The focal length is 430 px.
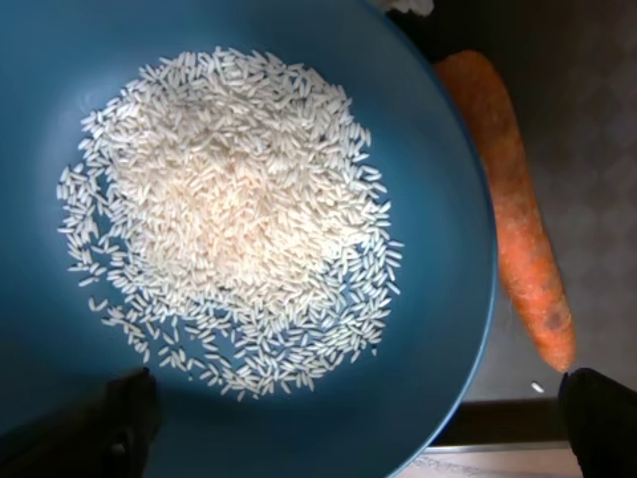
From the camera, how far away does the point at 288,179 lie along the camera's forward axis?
16.8 centimetres

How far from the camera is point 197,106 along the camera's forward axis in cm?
16.7

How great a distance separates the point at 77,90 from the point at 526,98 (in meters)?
0.170

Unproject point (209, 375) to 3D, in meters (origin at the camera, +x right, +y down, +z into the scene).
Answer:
(-0.050, 0.062, 0.203)

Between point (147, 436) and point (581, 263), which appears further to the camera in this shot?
point (581, 263)

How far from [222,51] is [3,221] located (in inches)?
4.24

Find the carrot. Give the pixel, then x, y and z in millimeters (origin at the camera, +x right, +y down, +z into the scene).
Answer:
(515, 226), at (70, -5, 148)

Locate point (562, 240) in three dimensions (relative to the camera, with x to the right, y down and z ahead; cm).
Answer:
(10.0, 0.1, 16.8)

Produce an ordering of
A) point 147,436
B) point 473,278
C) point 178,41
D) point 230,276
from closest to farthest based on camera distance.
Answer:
point 147,436 → point 473,278 → point 178,41 → point 230,276

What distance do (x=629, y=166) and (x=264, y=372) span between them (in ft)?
0.576

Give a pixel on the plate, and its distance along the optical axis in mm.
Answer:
(11, 80), 156 mm

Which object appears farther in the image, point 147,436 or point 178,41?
point 178,41

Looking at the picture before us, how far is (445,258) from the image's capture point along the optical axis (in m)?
0.152

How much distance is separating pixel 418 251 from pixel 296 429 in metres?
0.095

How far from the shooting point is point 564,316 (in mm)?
160

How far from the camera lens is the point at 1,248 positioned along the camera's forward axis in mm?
180

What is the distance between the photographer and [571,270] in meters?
0.170

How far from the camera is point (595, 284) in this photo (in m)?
0.170

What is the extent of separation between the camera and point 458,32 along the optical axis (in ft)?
0.510
